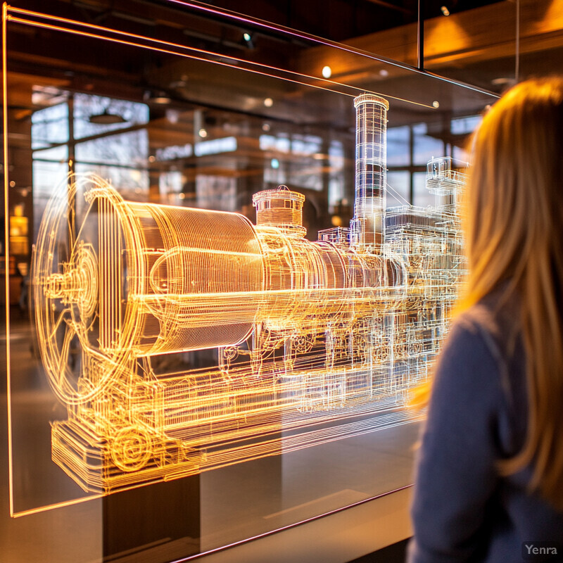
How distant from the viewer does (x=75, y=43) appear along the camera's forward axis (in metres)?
1.86

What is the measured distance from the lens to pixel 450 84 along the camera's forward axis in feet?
9.95

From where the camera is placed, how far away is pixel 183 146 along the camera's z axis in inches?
82.7

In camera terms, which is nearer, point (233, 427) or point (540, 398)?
point (540, 398)

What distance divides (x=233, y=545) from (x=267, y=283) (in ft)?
3.28

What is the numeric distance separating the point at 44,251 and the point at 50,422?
20.6 inches

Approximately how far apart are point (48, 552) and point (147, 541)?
0.33m

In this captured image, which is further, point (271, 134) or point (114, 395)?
point (271, 134)

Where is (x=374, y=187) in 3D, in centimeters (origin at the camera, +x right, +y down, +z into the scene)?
(41, -42, 266)

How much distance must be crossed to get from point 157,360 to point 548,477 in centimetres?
137

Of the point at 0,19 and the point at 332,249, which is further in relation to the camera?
the point at 332,249

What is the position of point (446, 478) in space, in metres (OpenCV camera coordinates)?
(0.24, 0.29, 0.86)

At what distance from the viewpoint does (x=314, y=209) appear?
2418 mm

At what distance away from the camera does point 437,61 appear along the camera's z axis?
295cm

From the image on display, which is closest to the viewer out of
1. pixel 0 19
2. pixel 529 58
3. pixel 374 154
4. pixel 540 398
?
pixel 540 398

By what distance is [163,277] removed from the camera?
192cm

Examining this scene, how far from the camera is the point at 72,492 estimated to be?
1.87 metres

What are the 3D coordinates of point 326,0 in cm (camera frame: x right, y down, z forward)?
(19, -118, 249)

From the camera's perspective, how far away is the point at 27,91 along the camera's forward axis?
5.87 feet

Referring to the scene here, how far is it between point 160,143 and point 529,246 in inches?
58.2

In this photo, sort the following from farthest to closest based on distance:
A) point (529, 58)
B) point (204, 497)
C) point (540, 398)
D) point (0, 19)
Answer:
1. point (529, 58)
2. point (204, 497)
3. point (0, 19)
4. point (540, 398)

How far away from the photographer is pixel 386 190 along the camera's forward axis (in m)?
2.71

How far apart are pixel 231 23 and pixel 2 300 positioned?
4.21 ft
